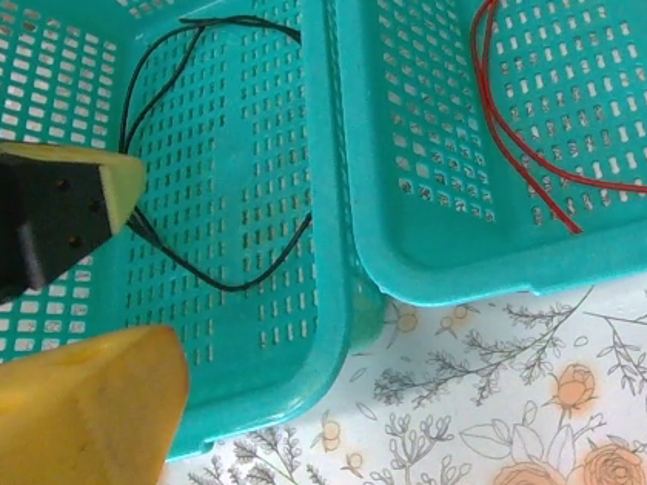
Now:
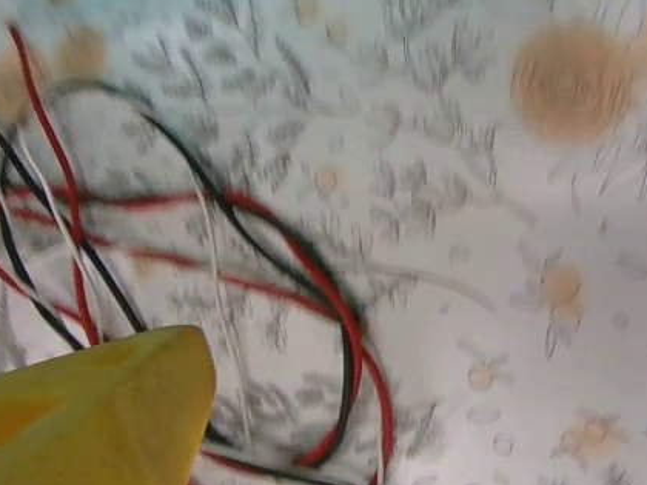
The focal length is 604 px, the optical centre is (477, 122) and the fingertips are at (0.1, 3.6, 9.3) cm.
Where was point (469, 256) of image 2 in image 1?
out of view
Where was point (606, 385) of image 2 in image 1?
out of view
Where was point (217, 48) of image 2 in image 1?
[259, 470]
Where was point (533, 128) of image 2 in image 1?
out of view
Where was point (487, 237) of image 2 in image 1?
out of view
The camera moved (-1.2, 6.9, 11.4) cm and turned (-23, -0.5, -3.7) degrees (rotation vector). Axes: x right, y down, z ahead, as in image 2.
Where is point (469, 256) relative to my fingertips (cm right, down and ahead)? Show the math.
Match in image 1: out of view, so can't triangulate
Estimated depth ~ 20.5 cm
Right of the camera = (x - centre x) * depth / focal length = (469 - 477) * 20.5 / 604 = -0.3 cm
Down from the camera = (y - centre y) * depth / focal length = (256 - 122) * 20.5 / 604 = 4.5 cm
From the fingertips = (right, down, depth) - fingertips = (-0.3, 4.5, 20.5) - (0.1, 3.6, 9.3) = (-0.4, 0.9, 11.2) cm
Would closing now pinch that exact spot? no
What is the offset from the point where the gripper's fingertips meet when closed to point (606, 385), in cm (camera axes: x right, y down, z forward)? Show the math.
Match in image 1: out of view, so can't triangulate
Estimated depth ~ 18.9 cm
Right of the camera = (x - centre x) * depth / focal length = (606 - 477) * 18.9 / 604 = 4.0 cm
Down from the camera = (y - centre y) * depth / focal length = (385 - 122) * 18.9 / 604 = 8.2 cm
From the fingertips = (right, down, depth) - fingertips = (4.0, 8.2, 18.9) - (0.1, 3.6, 9.3) = (3.9, 4.6, 9.6) cm
Would closing now pinch that exact spot? no
